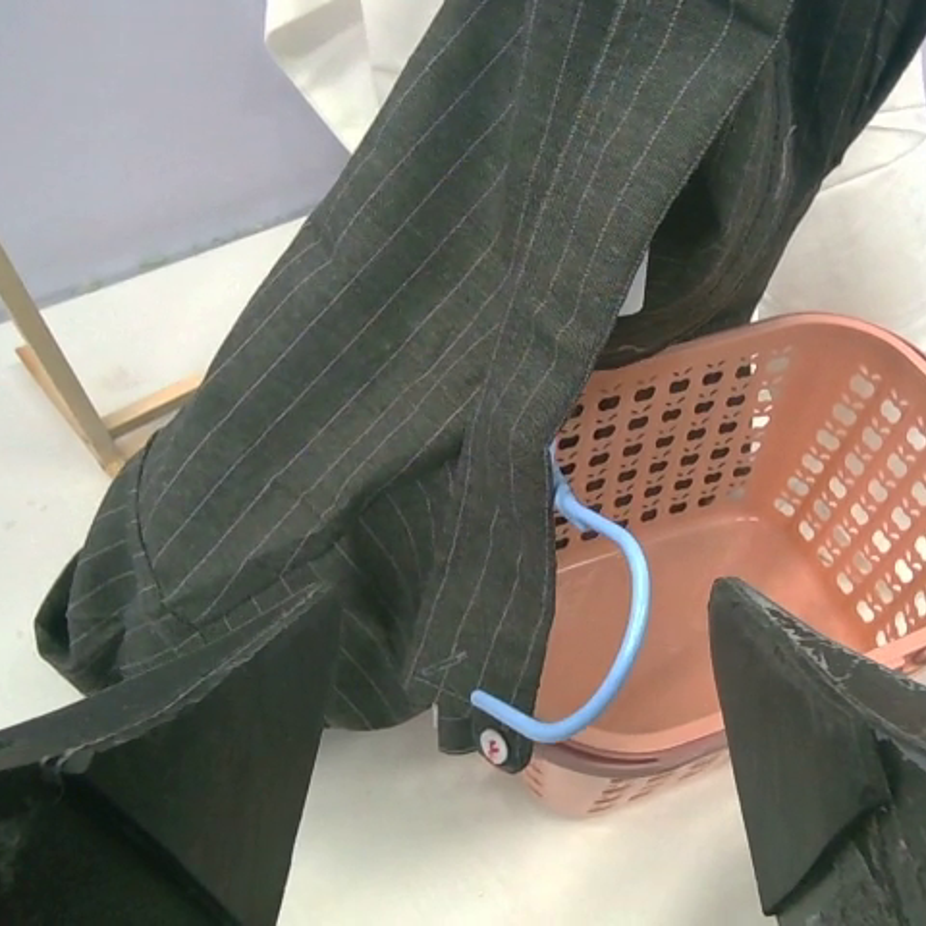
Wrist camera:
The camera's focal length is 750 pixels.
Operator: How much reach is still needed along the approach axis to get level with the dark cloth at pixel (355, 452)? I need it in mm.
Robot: 89mm.
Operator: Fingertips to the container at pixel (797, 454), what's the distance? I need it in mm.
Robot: 383mm.
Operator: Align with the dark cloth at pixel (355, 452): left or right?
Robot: Left.
